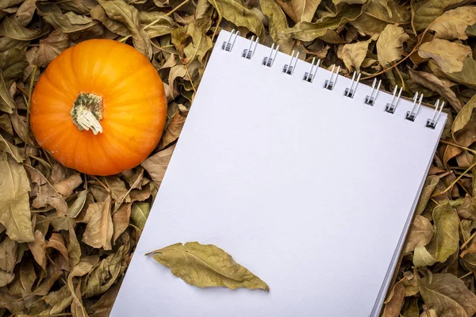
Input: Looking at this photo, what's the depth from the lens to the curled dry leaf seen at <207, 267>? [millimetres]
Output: 446
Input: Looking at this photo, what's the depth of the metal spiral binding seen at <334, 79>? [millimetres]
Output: 460
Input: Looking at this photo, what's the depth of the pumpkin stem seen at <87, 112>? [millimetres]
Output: 433
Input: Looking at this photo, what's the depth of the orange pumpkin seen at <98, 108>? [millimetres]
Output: 438
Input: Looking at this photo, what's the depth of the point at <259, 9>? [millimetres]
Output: 482
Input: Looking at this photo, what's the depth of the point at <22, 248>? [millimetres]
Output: 471
